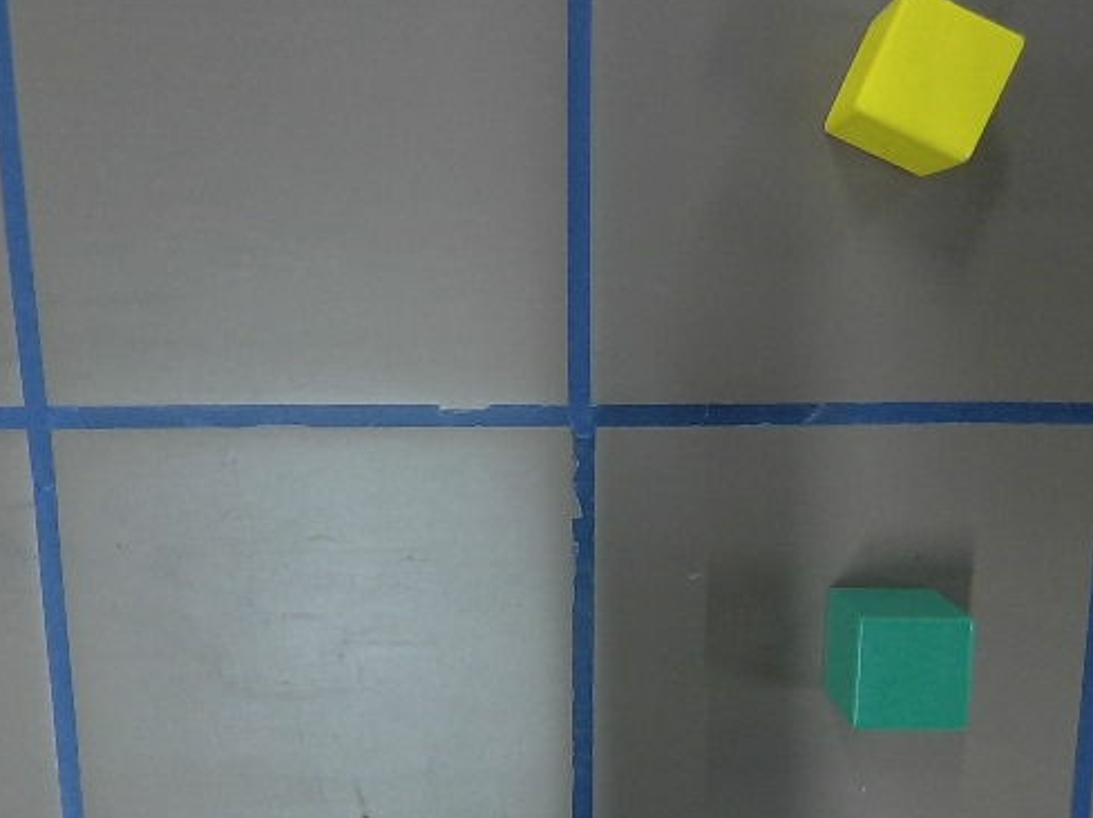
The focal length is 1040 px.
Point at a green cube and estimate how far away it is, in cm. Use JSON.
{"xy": [897, 644], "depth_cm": 42.8}
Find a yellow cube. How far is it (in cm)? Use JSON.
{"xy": [930, 70], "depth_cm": 38.5}
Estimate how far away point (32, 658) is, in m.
0.473
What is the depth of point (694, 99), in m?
0.434
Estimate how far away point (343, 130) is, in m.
0.433
